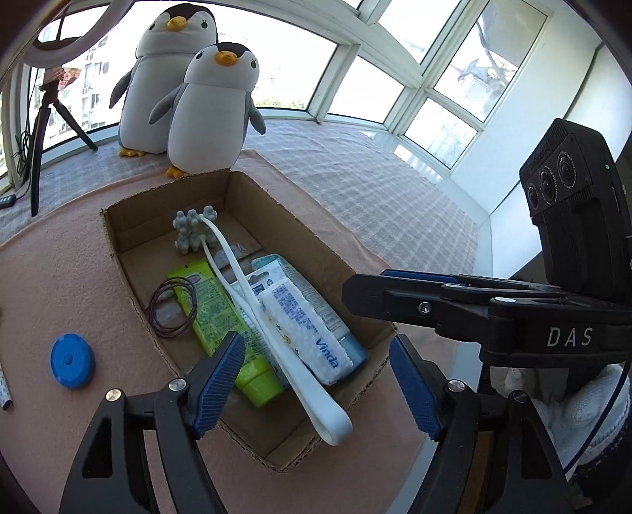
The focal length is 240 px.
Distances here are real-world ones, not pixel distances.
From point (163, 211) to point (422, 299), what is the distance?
10.14 inches

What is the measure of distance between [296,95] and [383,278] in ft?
2.659

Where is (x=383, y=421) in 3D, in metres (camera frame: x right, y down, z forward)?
(0.068, 0.155, 0.209)

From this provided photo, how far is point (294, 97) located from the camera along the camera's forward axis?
25.81 inches

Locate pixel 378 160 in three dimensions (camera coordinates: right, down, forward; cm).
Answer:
(20.1, -35.8, 72.6)

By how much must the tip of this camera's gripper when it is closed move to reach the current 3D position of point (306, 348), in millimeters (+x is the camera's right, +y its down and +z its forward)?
(-7, 14, 15)

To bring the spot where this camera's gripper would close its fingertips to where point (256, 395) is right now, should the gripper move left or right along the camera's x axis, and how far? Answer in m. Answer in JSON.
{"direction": "left", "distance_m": 0.044}

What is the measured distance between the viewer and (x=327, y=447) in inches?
6.85

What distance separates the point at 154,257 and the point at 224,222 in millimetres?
100

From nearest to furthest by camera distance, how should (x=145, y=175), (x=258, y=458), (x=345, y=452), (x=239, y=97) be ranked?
(x=258, y=458), (x=345, y=452), (x=239, y=97), (x=145, y=175)

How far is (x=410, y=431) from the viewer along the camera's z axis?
8.18 inches

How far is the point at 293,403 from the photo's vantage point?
0.620 ft

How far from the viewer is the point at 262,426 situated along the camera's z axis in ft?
0.545

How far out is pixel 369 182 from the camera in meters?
0.565

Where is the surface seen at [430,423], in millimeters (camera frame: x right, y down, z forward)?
(37, 50, 62)

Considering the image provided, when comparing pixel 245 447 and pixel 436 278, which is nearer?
pixel 245 447

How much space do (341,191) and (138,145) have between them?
0.403m

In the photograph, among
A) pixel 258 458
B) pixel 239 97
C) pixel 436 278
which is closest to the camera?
pixel 258 458

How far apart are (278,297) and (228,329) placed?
0.223 ft

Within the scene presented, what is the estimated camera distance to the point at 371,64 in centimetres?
72.2

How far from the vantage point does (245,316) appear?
0.207 metres

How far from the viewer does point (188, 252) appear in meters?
0.235

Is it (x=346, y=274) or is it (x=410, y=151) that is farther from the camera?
(x=410, y=151)

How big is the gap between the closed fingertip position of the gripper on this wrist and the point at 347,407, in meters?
0.062

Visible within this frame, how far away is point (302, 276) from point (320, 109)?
0.736 meters

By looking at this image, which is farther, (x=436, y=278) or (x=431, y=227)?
(x=431, y=227)

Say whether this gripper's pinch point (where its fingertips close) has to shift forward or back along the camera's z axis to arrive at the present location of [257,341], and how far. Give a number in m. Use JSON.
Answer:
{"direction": "forward", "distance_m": 0.062}
